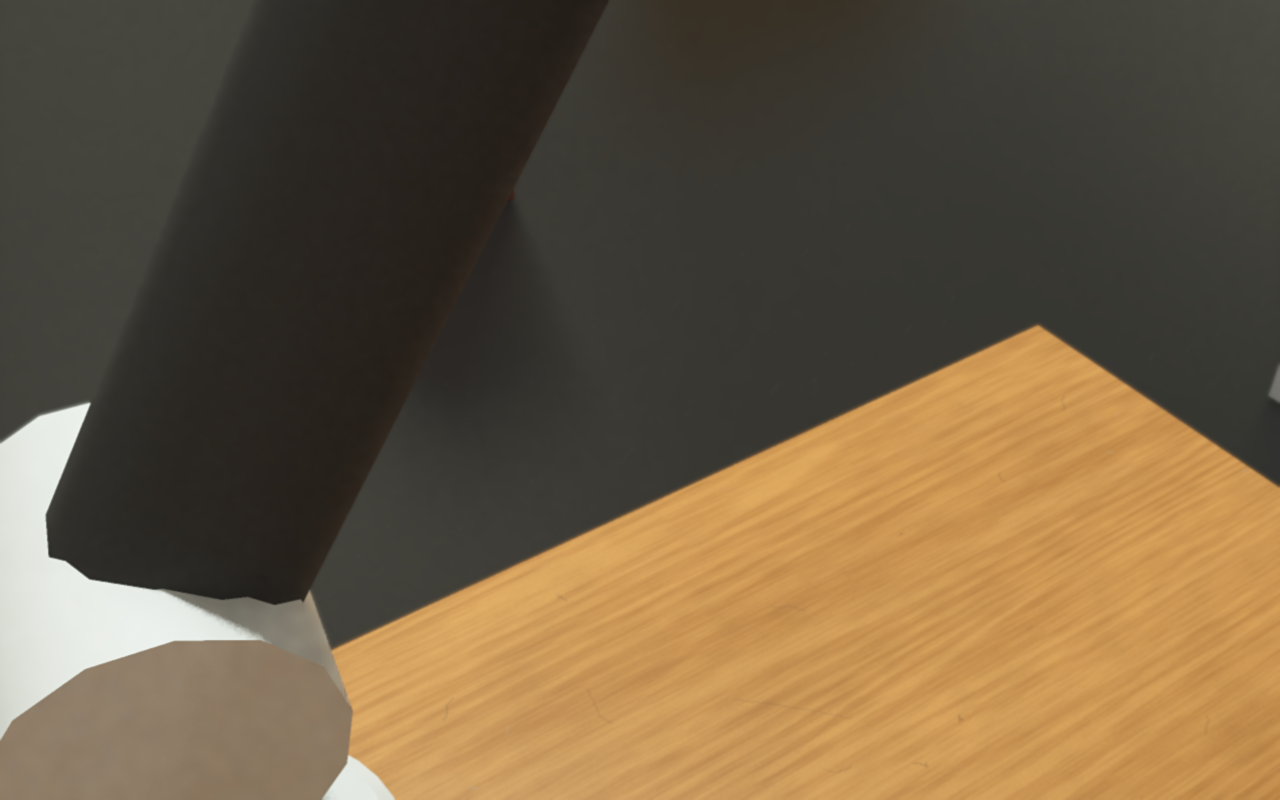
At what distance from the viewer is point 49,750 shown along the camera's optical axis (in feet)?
0.767

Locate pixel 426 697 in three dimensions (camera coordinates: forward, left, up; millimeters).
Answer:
(406, 60, -84)

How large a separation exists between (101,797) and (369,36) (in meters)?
0.138

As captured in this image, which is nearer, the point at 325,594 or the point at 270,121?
the point at 270,121

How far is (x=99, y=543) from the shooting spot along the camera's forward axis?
0.786 ft

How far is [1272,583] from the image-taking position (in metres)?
0.437

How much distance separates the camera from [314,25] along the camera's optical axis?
8.01 inches

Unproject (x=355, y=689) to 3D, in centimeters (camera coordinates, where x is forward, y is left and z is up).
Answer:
(40.9, 8.1, -8.3)

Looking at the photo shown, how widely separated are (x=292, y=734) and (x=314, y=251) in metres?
0.093

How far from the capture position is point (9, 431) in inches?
73.26

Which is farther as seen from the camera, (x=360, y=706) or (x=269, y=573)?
(x=360, y=706)

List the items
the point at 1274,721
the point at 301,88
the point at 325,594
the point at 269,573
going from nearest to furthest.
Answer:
the point at 301,88
the point at 269,573
the point at 1274,721
the point at 325,594

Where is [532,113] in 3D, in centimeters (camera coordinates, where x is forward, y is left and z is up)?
(21.8, 1.6, 4.4)

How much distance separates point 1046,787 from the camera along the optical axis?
1.249 ft

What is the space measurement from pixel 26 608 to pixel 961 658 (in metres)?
0.265

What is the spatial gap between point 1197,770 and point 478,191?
27.4 centimetres

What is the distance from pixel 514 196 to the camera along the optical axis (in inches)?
90.04

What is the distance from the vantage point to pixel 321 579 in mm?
1651

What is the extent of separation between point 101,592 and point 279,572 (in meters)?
0.029

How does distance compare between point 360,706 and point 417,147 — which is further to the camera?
point 360,706

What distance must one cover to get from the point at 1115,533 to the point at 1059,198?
1933 mm

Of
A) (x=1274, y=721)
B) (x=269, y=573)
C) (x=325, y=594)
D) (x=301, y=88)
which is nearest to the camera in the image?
(x=301, y=88)

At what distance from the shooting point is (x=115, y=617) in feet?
0.771
